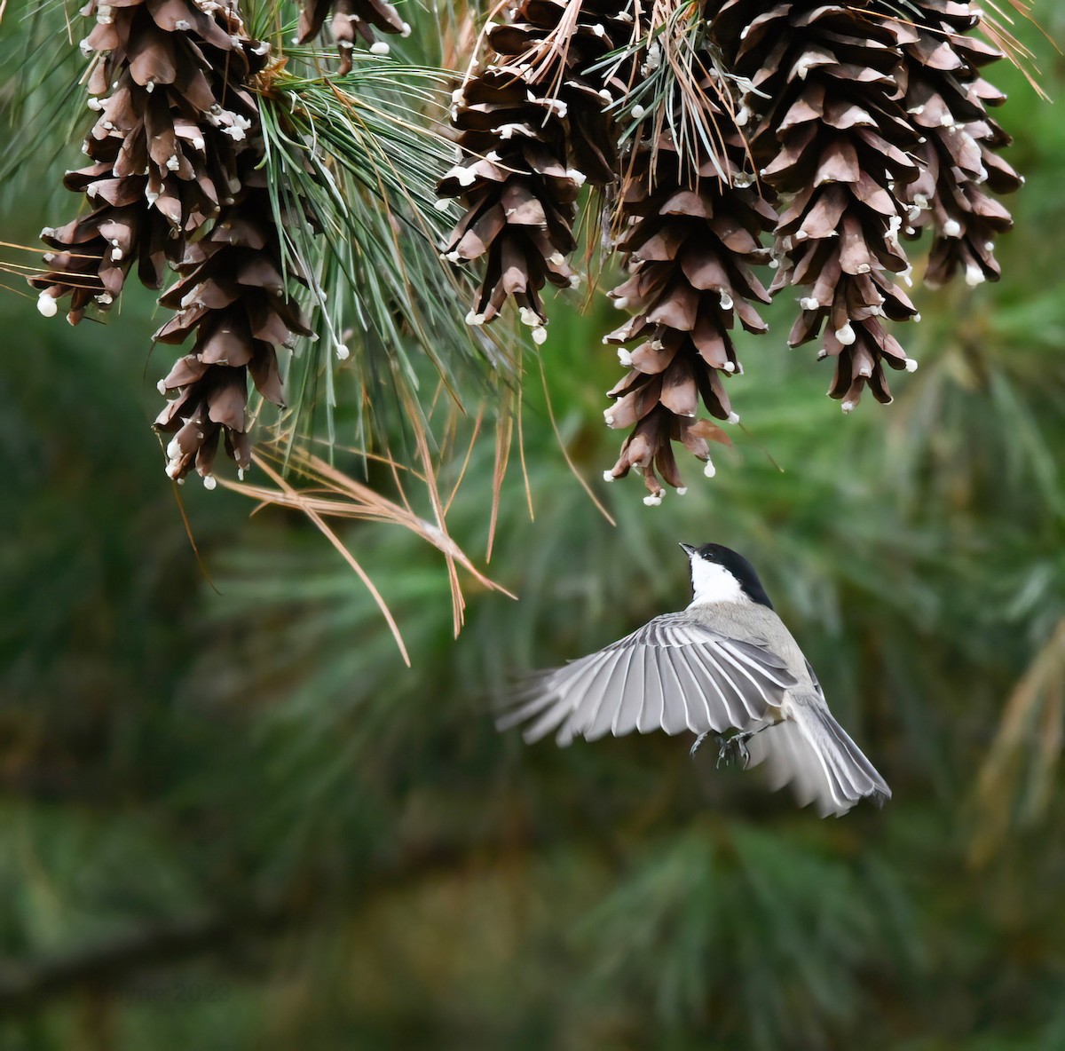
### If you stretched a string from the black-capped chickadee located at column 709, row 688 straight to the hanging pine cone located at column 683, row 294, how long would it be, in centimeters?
24.6 centimeters.

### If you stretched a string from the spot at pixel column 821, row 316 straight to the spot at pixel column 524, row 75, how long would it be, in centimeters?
11.4 centimeters.

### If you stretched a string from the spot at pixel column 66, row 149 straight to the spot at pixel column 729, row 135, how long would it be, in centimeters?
29.0 centimeters.

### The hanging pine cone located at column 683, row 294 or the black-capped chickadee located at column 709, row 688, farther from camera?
The black-capped chickadee.

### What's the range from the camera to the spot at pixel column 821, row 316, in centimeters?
62.1 centimeters.

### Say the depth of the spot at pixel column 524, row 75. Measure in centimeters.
61.9 centimeters.

